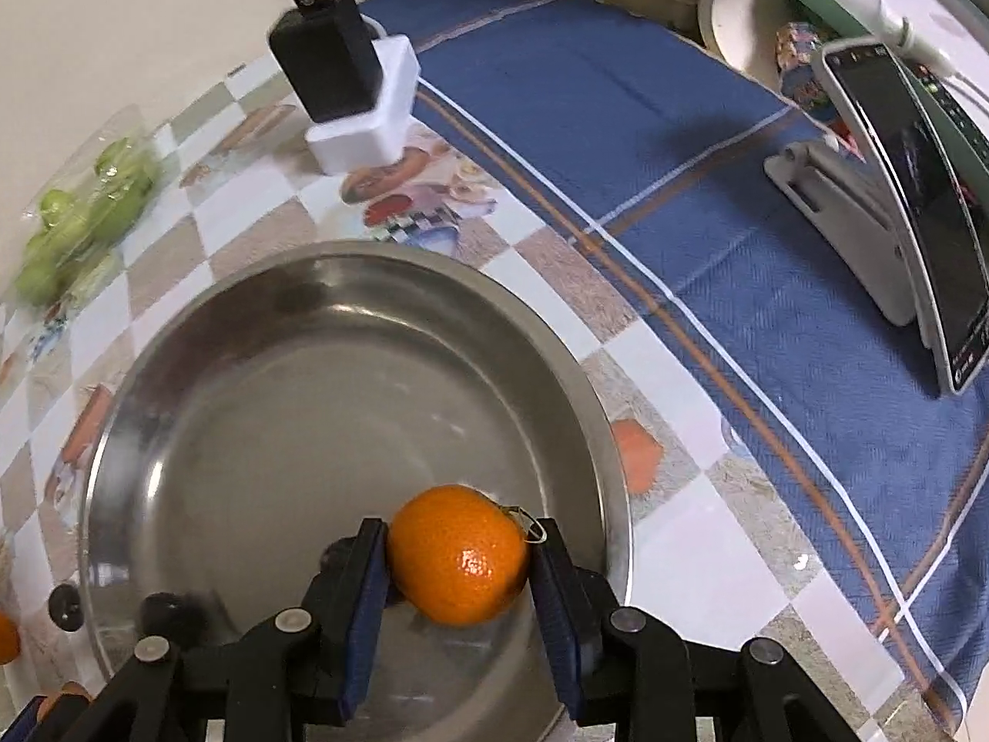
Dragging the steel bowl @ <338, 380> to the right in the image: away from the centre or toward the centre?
Toward the centre.

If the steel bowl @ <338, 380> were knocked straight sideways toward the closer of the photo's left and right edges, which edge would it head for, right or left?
Left.

